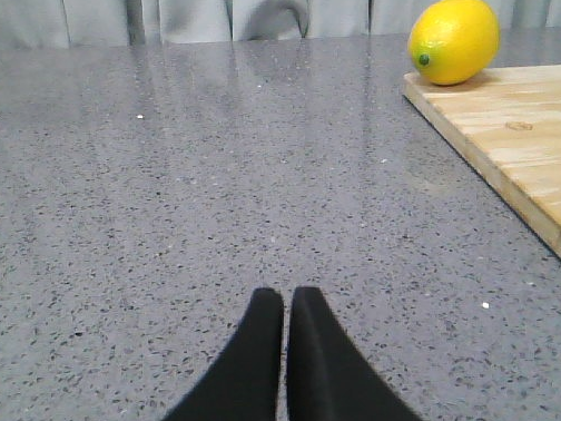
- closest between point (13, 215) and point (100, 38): point (13, 215)
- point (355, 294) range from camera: 25 centimeters
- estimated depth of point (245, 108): 47 centimeters
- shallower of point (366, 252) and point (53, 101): point (366, 252)
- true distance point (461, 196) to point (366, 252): 8 centimeters
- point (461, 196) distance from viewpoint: 32 centimeters
